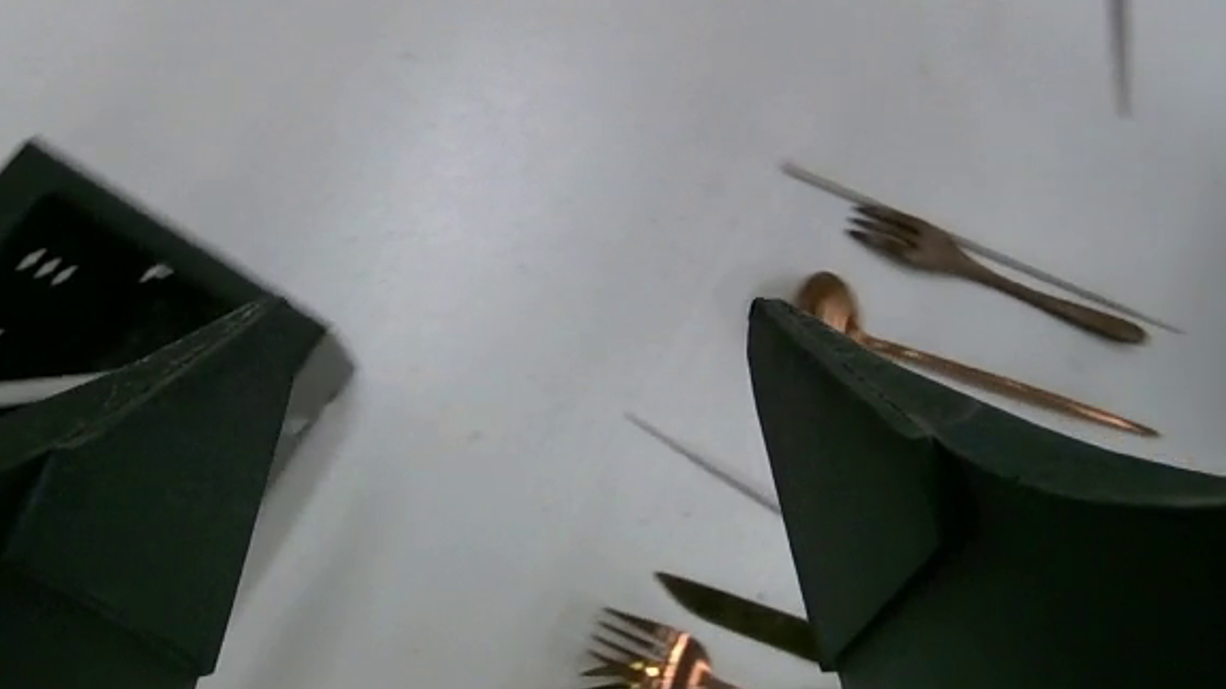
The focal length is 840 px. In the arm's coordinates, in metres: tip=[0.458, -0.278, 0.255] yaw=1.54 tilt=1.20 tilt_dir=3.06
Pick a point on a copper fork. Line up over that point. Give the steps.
Copper fork: at (910, 240)
Going straight down, the gripper lands at: (468, 422)
Error right in the picture ~ 0.219 m
Error up in the picture ~ 0.090 m
Picture right, in the arm's axes = (cos(yaw), sin(yaw)) = (cos(1.54), sin(1.54)) = (0.031, 1.000)
Picture up, in the arm's axes = (-sin(yaw), cos(yaw)) = (-1.000, 0.031)
Move = error right * picture right + error up * picture up = 0.219 * (0.031, 1.000) + 0.090 * (-1.000, 0.031) = (-0.083, 0.222) m
Target = tip + move = (0.458, -0.278) + (-0.083, 0.222) = (0.375, -0.056) m
Distance to move = sqrt((-0.083)**2 + 0.222**2) = 0.237 m
Lined up already (within 0.02 m)? 0.237 >= 0.02, so no
